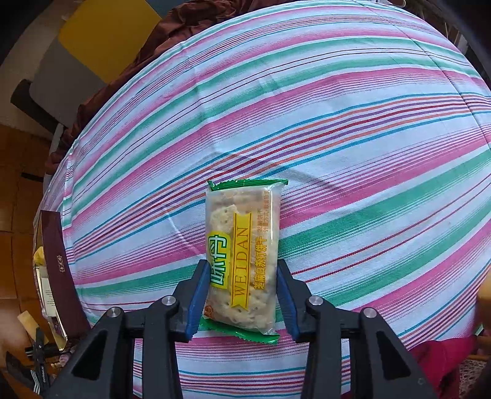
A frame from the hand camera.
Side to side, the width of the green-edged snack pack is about 45mm.
